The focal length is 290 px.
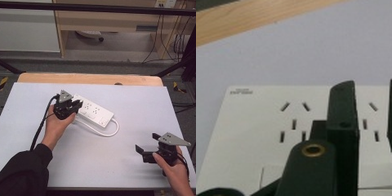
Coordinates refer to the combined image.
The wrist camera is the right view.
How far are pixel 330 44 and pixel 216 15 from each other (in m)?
0.155

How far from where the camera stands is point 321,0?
1.183 ft

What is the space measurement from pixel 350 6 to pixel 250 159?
0.215 metres

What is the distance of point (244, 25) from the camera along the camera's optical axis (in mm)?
332

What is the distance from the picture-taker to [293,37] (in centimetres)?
27.6

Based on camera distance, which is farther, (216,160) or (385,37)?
(385,37)

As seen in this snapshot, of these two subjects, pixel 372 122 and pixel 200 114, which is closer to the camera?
pixel 372 122

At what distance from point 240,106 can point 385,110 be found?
9.4 centimetres

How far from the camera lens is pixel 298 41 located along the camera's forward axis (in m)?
0.272

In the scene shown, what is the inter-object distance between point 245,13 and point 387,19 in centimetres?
16.5

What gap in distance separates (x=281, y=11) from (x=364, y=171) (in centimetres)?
24.9

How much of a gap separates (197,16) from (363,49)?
0.202 meters

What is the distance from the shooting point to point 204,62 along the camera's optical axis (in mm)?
262

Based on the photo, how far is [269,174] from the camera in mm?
157

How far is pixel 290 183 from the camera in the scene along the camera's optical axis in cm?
6.2

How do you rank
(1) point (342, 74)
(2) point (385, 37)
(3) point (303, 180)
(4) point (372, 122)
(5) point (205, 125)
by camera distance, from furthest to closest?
1. (2) point (385, 37)
2. (1) point (342, 74)
3. (5) point (205, 125)
4. (4) point (372, 122)
5. (3) point (303, 180)

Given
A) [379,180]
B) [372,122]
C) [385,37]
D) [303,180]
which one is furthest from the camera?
[385,37]

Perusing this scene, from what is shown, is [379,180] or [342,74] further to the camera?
[342,74]

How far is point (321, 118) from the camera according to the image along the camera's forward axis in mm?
179

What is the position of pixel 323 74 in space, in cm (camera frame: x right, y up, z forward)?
(2.6, 1.9, 24.1)

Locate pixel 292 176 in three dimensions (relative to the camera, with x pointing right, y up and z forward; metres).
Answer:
(0.000, -0.017, 0.063)

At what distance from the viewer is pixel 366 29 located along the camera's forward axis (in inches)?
10.99

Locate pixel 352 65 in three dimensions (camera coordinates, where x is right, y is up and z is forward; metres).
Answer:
(0.052, 0.028, 0.246)
